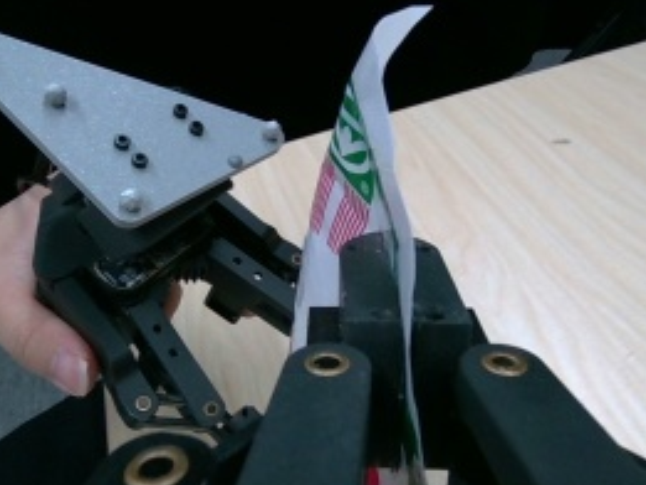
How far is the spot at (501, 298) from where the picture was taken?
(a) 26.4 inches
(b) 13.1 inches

(b)

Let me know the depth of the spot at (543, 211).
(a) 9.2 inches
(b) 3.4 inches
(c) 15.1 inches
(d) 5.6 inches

(c)

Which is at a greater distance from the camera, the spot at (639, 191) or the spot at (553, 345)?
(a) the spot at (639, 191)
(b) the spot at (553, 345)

(a)

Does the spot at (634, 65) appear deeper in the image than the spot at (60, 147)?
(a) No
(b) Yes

(b)

